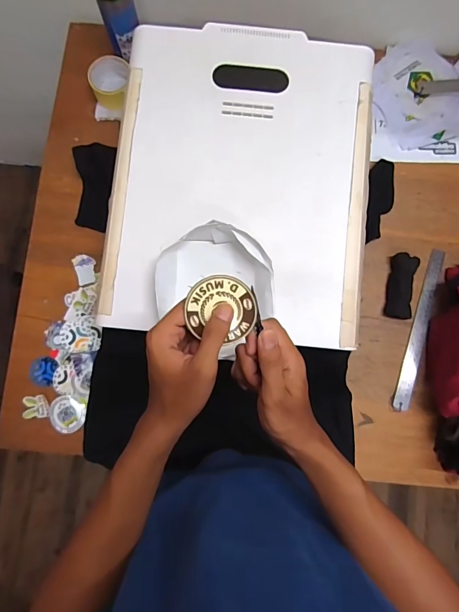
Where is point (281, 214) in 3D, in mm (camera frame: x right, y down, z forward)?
(81, -145, 579)

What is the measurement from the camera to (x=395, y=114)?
76.8 centimetres

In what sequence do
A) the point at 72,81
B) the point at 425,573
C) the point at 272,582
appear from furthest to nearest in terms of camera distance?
the point at 72,81, the point at 425,573, the point at 272,582

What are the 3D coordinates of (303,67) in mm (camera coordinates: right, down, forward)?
(119, -387, 594)

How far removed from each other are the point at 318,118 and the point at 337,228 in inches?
7.16

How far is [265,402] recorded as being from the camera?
34.3 centimetres

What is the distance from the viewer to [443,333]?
26.04 inches

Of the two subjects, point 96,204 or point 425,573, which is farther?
point 96,204

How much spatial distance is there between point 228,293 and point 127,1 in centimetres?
66.4

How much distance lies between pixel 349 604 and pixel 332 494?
0.09m

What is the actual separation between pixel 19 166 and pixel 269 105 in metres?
1.45

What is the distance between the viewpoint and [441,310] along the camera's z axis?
68.9 cm

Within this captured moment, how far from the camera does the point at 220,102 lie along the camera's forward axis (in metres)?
0.59

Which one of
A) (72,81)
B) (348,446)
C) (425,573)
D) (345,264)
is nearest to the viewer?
(425,573)

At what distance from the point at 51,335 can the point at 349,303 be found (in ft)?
1.77

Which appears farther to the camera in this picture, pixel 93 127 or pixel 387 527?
pixel 93 127

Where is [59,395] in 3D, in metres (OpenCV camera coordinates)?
(-0.321, 0.168, 0.691)

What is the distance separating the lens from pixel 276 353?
0.34 meters

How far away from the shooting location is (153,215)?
0.57 meters

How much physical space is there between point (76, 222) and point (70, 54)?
14.64 inches

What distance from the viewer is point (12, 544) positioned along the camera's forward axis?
143.6 centimetres

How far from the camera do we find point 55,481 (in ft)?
4.35

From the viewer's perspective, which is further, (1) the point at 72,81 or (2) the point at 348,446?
(1) the point at 72,81
